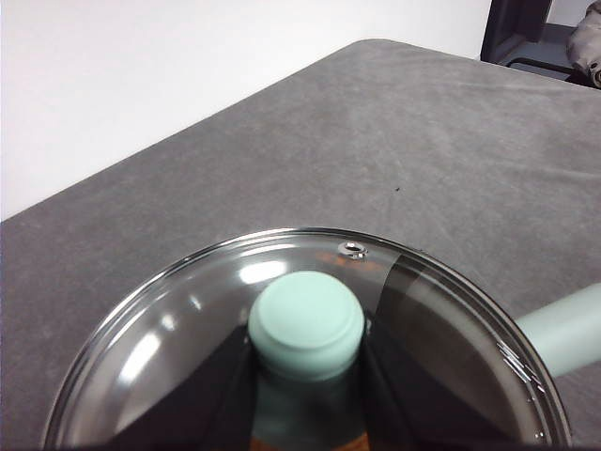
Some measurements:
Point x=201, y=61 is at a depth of 54.5 centimeters.
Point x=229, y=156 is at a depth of 51.0 centimeters.
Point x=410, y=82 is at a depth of 64.8 centimeters.
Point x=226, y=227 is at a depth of 41.7 centimeters.
